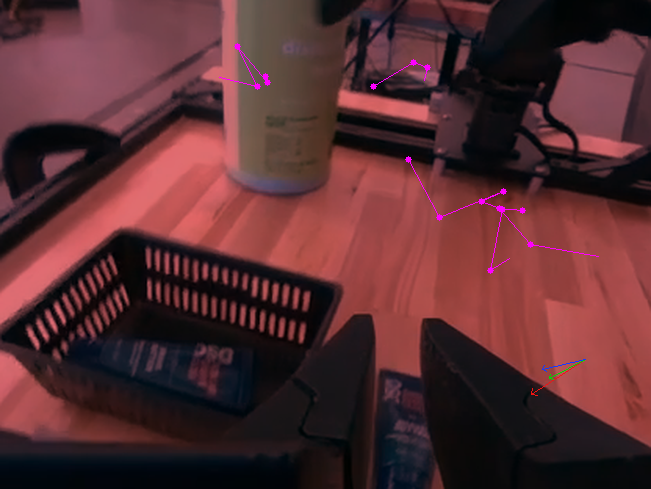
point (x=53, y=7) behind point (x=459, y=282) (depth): 351cm
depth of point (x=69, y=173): 46cm
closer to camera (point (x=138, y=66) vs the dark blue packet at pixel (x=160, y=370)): The dark blue packet at pixel (x=160, y=370)
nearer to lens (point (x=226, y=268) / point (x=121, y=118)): Point (x=226, y=268)
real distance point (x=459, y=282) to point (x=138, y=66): 332cm
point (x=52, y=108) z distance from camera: 266cm
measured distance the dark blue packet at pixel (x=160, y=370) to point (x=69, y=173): 26cm
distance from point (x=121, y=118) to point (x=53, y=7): 197cm
